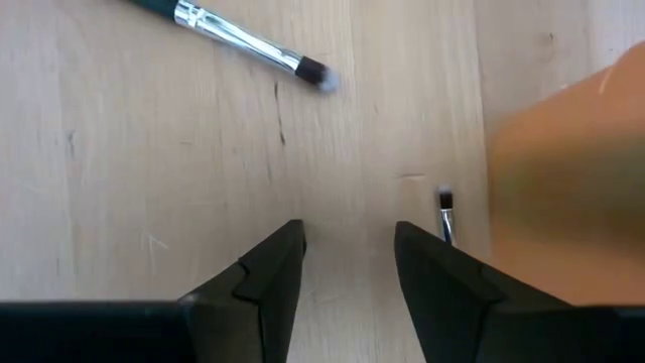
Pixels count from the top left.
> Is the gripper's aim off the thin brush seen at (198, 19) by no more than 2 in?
no
